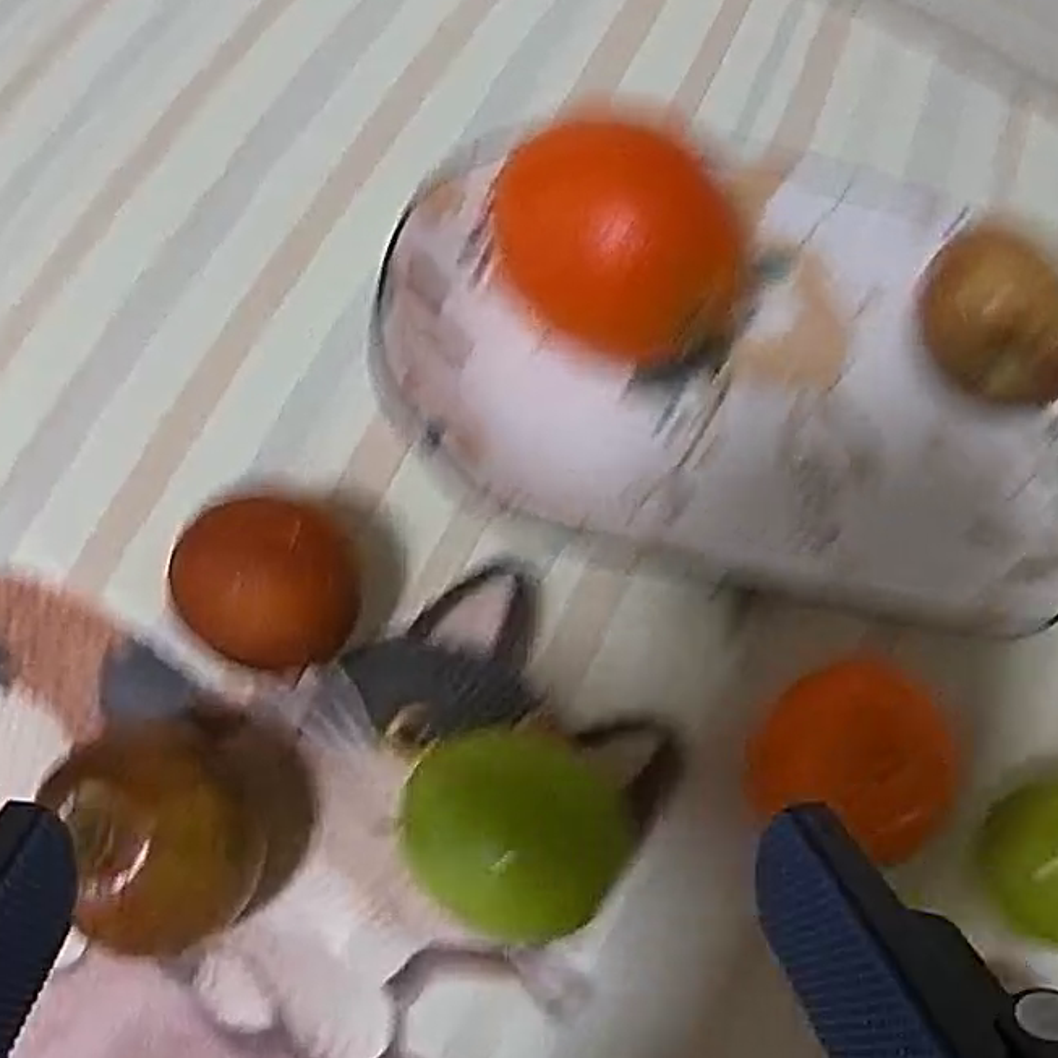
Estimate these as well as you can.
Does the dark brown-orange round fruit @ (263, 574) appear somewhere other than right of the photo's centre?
Yes.

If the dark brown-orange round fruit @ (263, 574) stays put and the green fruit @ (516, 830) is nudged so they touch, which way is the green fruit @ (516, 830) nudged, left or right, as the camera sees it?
Left.

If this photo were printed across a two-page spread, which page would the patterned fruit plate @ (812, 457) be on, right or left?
Right.

